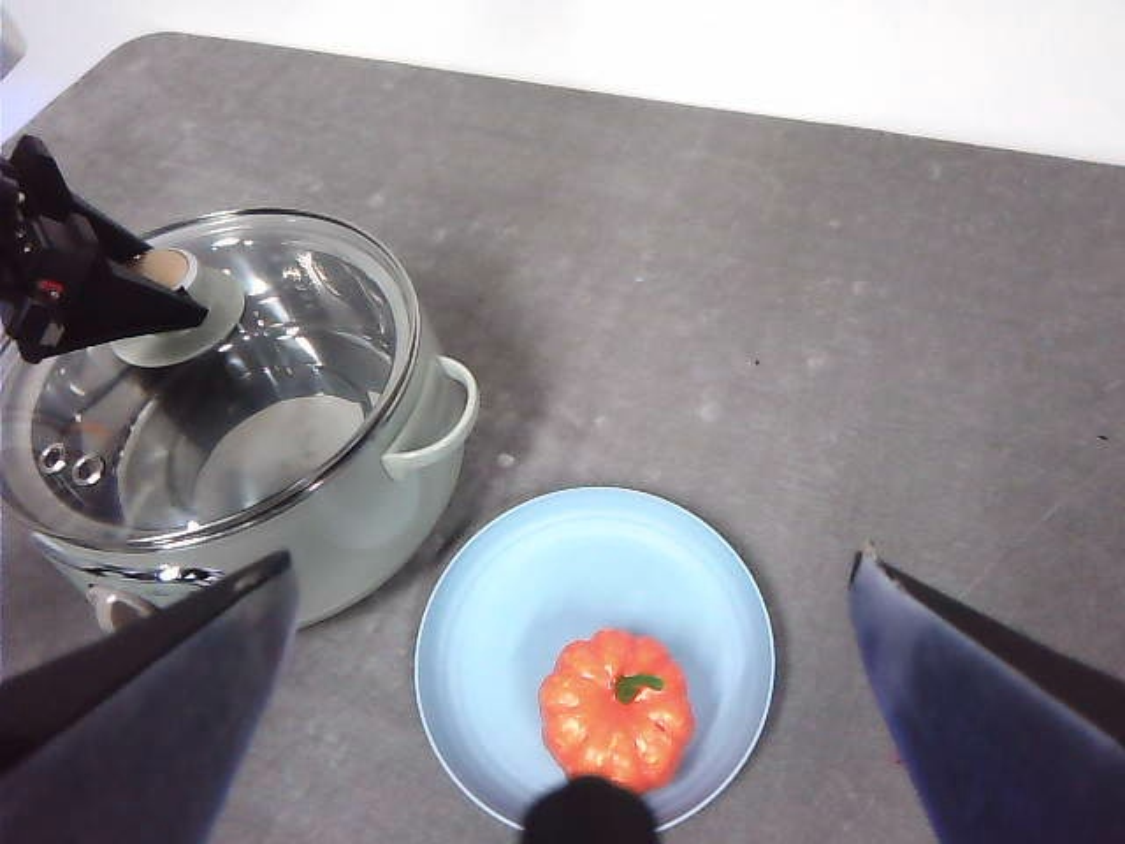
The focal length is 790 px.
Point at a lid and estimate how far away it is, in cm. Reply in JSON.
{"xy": [299, 405], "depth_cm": 54.4}
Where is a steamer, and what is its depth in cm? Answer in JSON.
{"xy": [380, 510], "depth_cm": 42.7}
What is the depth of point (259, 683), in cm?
11.4
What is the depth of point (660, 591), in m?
0.48
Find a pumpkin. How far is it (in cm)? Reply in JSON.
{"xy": [617, 707], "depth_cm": 39.0}
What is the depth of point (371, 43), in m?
0.82
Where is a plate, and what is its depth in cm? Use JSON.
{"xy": [529, 598], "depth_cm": 48.0}
